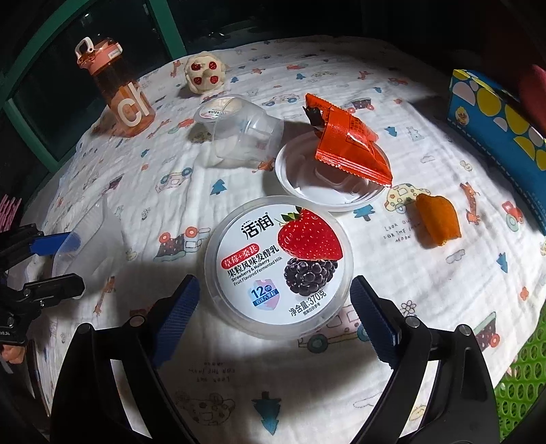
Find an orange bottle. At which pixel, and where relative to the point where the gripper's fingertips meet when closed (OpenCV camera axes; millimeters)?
(123, 92), offset (-263, -258, 112)

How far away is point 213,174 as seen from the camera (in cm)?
20.4

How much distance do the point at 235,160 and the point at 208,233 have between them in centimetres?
8.4

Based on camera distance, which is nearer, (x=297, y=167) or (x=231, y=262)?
(x=231, y=262)

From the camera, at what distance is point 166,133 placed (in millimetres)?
280

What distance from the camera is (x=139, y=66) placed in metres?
0.361

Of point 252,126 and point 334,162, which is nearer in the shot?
point 334,162

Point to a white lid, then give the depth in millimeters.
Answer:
[328, 191], 161 millimeters

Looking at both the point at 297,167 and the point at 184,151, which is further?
the point at 184,151

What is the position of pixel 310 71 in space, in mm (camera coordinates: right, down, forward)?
(65, -275, 313)

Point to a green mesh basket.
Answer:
(522, 386)

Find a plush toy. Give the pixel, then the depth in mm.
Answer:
(205,72), 285 mm

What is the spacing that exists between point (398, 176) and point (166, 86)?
1.869ft

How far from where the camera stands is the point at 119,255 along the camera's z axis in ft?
0.568

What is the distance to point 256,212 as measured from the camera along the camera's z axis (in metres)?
0.131

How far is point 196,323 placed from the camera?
12.9 centimetres

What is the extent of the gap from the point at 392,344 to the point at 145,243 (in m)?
0.206

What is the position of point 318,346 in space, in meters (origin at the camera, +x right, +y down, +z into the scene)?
(0.027, 0.076, 0.110)

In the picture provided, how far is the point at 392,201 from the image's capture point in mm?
152

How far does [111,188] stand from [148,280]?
0.191m

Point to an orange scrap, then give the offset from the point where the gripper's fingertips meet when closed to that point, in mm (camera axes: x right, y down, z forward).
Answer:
(439, 224), offset (116, -34, -13)

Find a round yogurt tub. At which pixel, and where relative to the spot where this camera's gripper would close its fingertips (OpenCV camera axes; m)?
(278, 266), offset (0.001, -0.012, -0.021)

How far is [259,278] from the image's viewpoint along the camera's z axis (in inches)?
4.09
